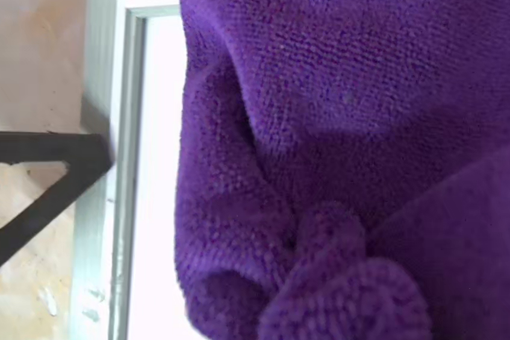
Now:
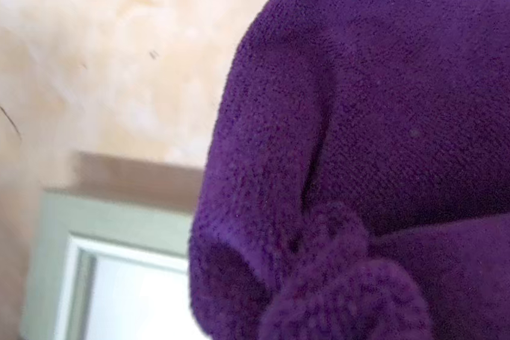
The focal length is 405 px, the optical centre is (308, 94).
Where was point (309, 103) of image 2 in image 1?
moved
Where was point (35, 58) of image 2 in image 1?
out of view
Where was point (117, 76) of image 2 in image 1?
out of view
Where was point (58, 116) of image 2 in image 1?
out of view
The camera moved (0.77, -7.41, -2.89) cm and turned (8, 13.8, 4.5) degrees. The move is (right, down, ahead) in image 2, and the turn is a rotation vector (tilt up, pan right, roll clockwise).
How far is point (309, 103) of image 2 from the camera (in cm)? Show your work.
Same point in image 1: it moved, so can't triangulate
Depth ≈ 12.5 cm
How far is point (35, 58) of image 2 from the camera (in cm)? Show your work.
Same point in image 1: out of view, so can't triangulate
Depth ≈ 22.1 cm
